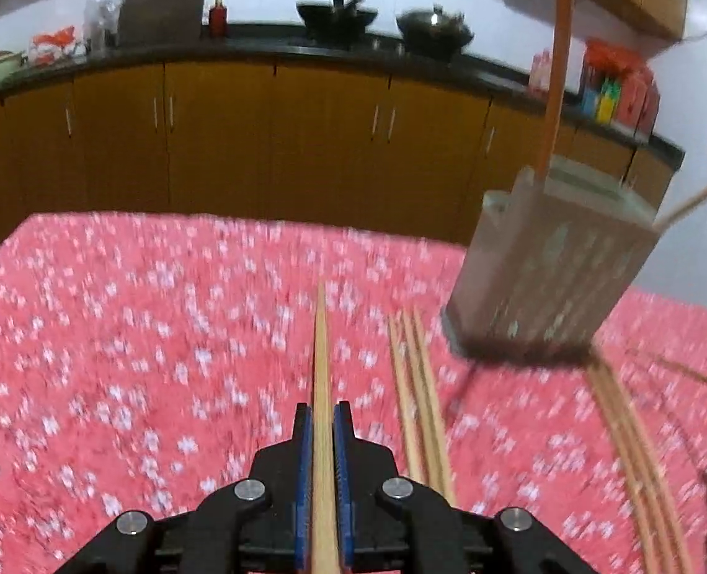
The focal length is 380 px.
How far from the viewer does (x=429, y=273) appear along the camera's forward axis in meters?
0.349

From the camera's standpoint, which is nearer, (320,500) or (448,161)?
(320,500)

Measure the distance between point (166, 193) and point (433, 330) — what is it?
1323 mm

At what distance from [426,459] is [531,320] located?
0.411 feet

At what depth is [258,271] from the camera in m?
0.308

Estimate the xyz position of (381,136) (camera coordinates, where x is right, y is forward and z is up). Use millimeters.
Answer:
(104, 1268, 526)

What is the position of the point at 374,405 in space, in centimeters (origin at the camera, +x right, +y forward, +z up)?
(1.4, 22.6, -7.2)

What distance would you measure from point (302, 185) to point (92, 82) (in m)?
0.891

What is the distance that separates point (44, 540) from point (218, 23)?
1.823 m

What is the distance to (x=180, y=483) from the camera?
161 mm

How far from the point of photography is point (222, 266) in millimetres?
305

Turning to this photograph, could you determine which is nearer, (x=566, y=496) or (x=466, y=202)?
(x=566, y=496)

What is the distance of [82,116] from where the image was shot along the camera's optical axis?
103.5 centimetres

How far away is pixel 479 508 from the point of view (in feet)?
0.585

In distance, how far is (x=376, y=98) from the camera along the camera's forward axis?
3.879ft

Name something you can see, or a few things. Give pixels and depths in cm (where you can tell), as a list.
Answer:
- red flowered tablecloth [108,381]: 19.7 cm
- wooden chopstick [323,387]
- grey perforated utensil holder [554,276]: 22.6 cm

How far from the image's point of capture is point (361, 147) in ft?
4.220

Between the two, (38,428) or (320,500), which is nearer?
(320,500)
